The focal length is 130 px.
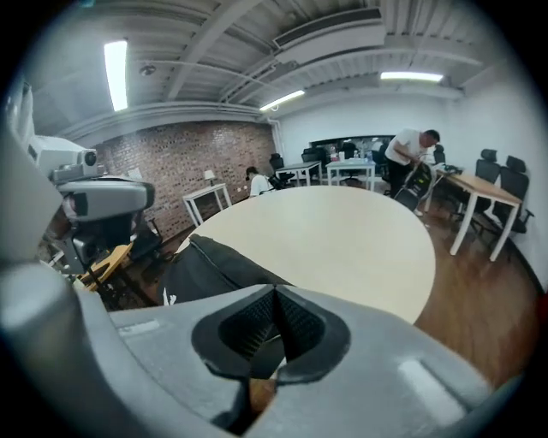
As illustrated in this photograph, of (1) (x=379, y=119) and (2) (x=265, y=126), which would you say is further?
(2) (x=265, y=126)

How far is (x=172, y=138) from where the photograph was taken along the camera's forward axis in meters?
1.898

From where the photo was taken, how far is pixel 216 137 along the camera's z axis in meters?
2.648

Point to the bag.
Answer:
(210, 268)

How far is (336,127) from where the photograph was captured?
124.17 inches

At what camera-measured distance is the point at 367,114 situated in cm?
247.6

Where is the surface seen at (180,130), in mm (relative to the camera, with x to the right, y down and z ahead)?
(-2000, -1813, 1973)

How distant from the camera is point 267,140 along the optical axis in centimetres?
401.2

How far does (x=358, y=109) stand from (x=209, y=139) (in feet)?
13.060

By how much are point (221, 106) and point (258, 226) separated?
319.4 cm

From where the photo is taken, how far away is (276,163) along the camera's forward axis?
3.673 metres

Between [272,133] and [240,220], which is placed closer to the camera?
[240,220]

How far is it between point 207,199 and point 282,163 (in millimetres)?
2380

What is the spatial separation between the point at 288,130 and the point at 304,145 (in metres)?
0.782

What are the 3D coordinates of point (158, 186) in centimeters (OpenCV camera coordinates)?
(-223.9, -60.6, 188.9)

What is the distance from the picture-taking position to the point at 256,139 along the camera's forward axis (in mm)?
3636

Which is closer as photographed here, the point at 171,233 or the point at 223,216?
the point at 223,216

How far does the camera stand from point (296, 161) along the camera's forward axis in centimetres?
441.9
